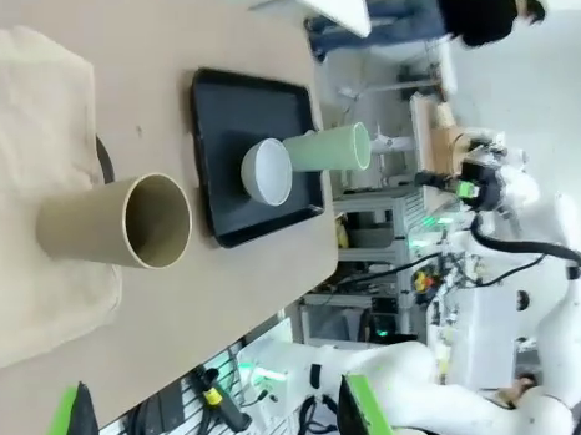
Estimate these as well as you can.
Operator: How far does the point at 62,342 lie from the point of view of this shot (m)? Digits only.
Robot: 0.453
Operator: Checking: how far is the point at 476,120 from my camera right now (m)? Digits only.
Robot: 5.366
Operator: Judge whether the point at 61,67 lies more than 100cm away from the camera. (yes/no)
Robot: No
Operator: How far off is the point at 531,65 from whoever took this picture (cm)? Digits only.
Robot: 484.7
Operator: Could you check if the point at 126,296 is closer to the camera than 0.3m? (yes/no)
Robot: No
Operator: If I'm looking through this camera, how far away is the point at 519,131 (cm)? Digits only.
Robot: 513.8
